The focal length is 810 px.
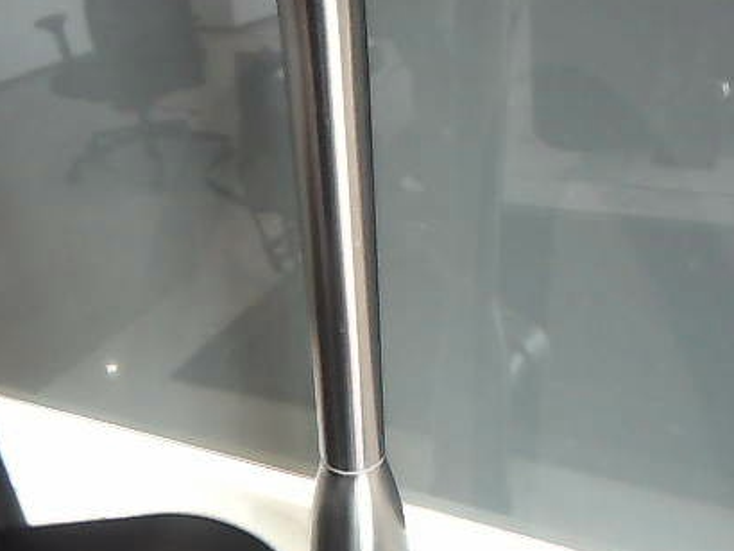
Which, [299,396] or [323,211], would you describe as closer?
[323,211]

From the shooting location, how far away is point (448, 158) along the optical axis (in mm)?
305

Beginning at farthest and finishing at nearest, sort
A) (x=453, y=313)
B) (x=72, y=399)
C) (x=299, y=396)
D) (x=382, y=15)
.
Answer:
1. (x=72, y=399)
2. (x=299, y=396)
3. (x=453, y=313)
4. (x=382, y=15)

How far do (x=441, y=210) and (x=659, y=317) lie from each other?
0.090 meters

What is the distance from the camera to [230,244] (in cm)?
36.5

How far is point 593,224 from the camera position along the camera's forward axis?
29.4 centimetres

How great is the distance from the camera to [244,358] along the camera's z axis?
392 millimetres

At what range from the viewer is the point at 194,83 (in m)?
0.336

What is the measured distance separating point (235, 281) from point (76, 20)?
0.126m

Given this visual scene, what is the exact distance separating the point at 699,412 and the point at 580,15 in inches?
6.00

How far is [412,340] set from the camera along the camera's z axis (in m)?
0.347

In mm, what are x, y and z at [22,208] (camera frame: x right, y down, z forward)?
(-171, -33, 411)

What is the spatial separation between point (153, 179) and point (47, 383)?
0.555 ft

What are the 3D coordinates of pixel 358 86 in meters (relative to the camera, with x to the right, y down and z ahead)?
(-0.002, -0.052, 0.228)

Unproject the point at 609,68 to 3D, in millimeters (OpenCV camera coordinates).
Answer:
(79, -67, 270)

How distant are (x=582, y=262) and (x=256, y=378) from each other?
17.1 centimetres

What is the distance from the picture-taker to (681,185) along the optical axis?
27.6 cm

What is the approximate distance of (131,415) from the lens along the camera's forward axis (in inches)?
17.63

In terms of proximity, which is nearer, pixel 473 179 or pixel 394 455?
pixel 473 179

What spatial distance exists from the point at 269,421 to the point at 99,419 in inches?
4.71

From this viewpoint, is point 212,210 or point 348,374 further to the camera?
point 212,210

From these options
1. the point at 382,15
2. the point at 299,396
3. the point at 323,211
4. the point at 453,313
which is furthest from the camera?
the point at 299,396

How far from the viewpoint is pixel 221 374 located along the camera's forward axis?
40.3cm
